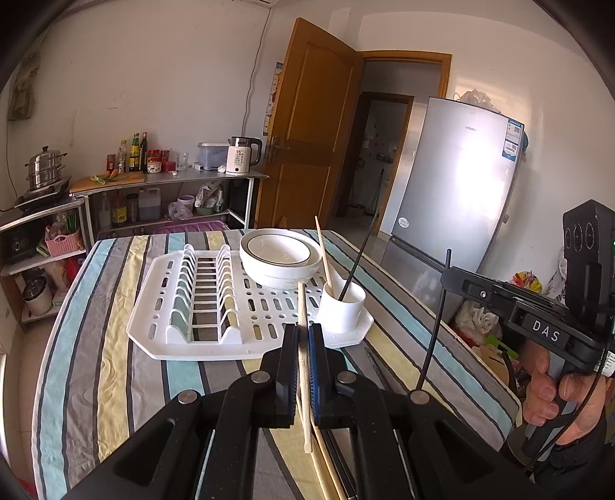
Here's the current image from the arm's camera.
Query: Which object has the greater depth, the surface at [132, 274] or the surface at [203, 325]?
Result: The surface at [132, 274].
Query: How far from the surface at [150, 121] is the surface at [288, 422]?
Result: About 174.5 cm.
Query: What's the camera's distance to the surface at [150, 121]?
Result: About 107.0 cm.
